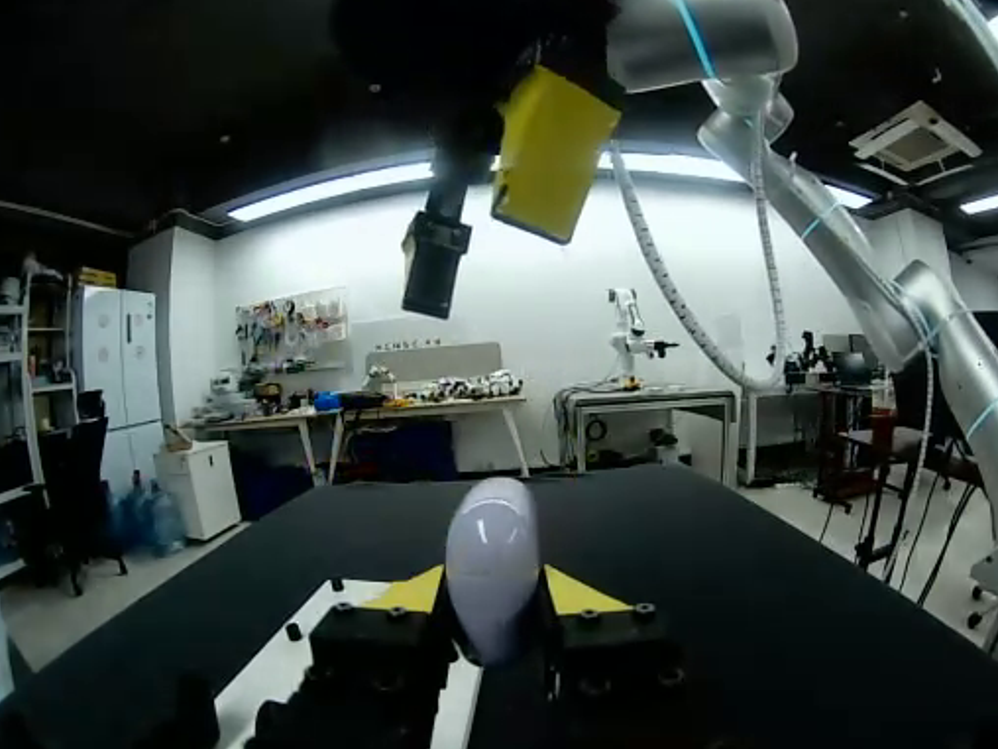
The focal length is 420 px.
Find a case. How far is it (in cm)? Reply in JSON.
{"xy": [492, 557], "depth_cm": 9.2}
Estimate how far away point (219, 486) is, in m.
2.306
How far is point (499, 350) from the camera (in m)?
3.042
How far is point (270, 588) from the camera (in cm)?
33.8
